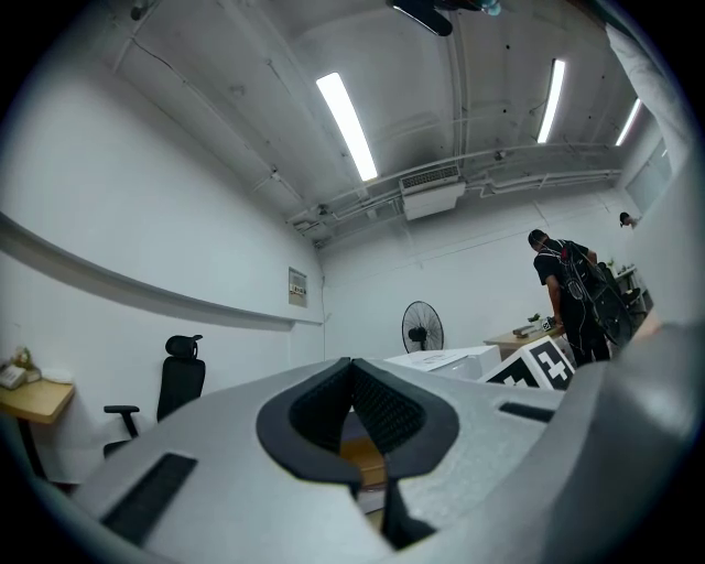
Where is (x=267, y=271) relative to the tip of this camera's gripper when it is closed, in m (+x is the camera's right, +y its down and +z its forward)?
(-1.027, -0.146, 1.790)

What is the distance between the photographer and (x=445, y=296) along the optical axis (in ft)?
7.668

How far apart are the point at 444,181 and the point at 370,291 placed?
206.8 cm

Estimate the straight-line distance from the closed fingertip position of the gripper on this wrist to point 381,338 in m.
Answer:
2.551

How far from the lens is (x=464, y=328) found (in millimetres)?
2117

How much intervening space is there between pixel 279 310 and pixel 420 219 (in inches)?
108.79

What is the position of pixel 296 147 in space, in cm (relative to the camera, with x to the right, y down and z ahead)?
(-67.6, -166.3, 171.0)

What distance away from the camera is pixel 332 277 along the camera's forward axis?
3.079m

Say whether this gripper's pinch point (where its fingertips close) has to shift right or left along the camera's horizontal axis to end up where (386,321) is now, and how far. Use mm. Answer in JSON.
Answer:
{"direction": "right", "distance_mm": 545}

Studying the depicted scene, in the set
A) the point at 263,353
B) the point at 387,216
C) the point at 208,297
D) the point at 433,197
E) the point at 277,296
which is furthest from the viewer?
the point at 387,216

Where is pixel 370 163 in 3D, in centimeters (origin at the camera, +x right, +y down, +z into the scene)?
(22.2, -128.9, 162.6)

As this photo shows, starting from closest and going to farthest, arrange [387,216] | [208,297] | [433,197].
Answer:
[208,297]
[433,197]
[387,216]

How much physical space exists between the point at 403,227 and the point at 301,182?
6.194 ft

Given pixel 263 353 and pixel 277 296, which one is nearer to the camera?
pixel 263 353

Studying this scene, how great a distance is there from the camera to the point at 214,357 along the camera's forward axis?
1137 millimetres

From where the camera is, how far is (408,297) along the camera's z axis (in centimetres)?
252.4

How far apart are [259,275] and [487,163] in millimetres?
4027

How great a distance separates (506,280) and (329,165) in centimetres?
317.5

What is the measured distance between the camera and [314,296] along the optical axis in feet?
9.069

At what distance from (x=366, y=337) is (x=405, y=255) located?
1.524 metres

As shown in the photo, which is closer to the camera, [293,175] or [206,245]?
[206,245]

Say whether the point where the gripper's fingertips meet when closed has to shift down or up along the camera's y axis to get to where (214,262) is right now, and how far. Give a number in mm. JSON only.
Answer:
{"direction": "up", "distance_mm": 203}

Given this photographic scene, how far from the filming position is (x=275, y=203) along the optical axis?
88.21 inches

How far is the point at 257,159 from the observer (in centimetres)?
147.8

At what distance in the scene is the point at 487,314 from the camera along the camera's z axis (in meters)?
2.046

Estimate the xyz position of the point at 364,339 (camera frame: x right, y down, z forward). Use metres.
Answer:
(0.211, 0.965, 2.538)

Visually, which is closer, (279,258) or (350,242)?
(279,258)
